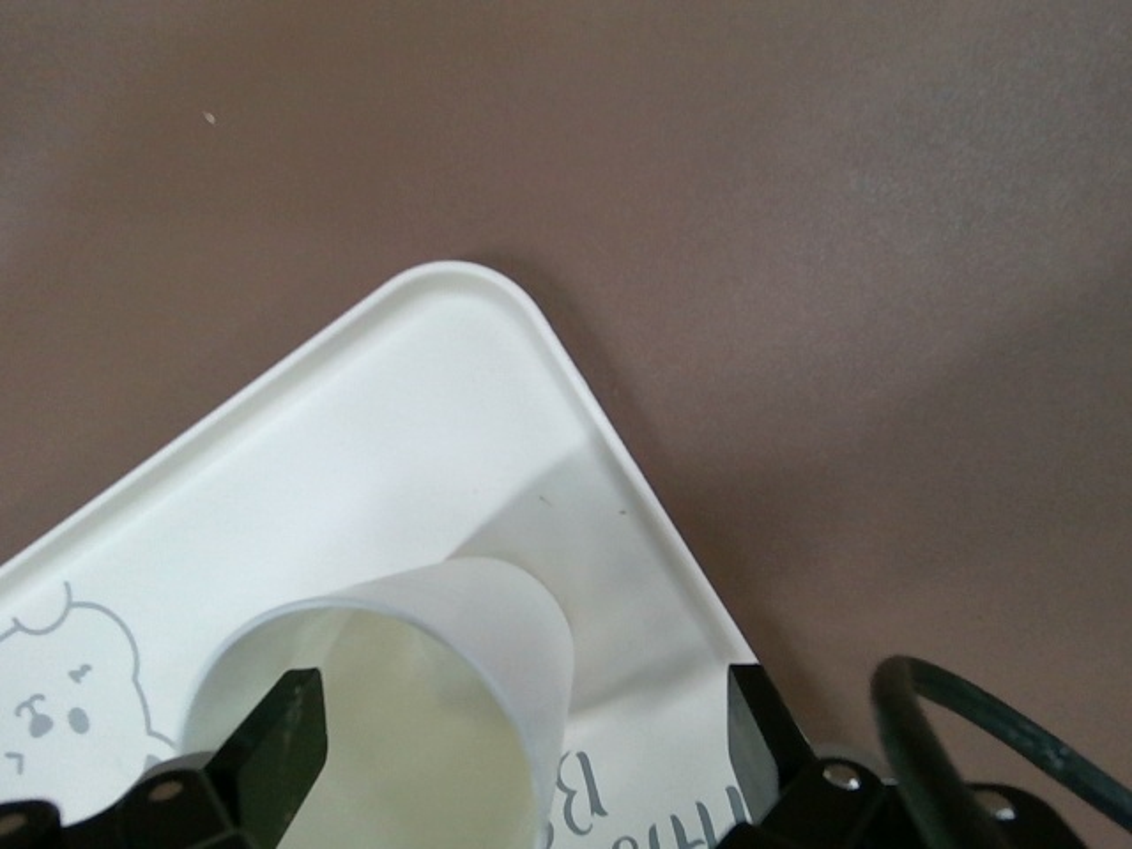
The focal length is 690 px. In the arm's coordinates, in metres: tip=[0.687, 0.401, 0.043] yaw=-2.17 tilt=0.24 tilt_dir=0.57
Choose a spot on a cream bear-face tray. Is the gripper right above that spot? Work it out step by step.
Cream bear-face tray: pixel (434, 432)
Going straight down, the gripper lands at: (533, 665)
Gap right in the picture ≈ -0.041 m
Gap up in the picture ≈ 0.058 m
Picture right, in the arm's axes = (cos(yaw), sin(yaw)) = (cos(-2.17), sin(-2.17)) = (-0.564, -0.826)
Picture up, in the arm's axes = (-sin(yaw), cos(yaw)) = (0.826, -0.564)
Move = gap right × picture right + gap up × picture up = -0.041 × (-0.564, -0.826) + 0.058 × (0.826, -0.564) = (0.071, 0.001) m
Target = tip + move = (0.687, 0.401) + (0.071, 0.001) = (0.758, 0.402) m
Distance to move = √(0.071² + 0.001²) = 0.071 m
Lined up (within 0.02 m)? 0.071 ≥ 0.02, so no
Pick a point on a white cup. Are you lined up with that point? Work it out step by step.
White cup: pixel (457, 637)
Going straight down, the gripper lands at: (533, 665)
Gap right in the picture ≈ -0.009 m
Gap up in the picture ≈ 0.016 m
Picture right, in the arm's axes = (cos(yaw), sin(yaw)) = (cos(-2.17), sin(-2.17)) = (-0.564, -0.826)
Picture up, in the arm's axes = (-sin(yaw), cos(yaw)) = (0.826, -0.564)
Move = gap right × picture right + gap up × picture up = -0.009 × (-0.564, -0.826) + 0.016 × (0.826, -0.564) = (0.018, -0.002) m
Target = tip + move = (0.687, 0.401) + (0.018, -0.002) = (0.705, 0.399) m
Distance to move = √(0.018² + (-0.002)²) = 0.018 m
Lined up (within 0.02 m)? 0.018 < 0.02, so yes
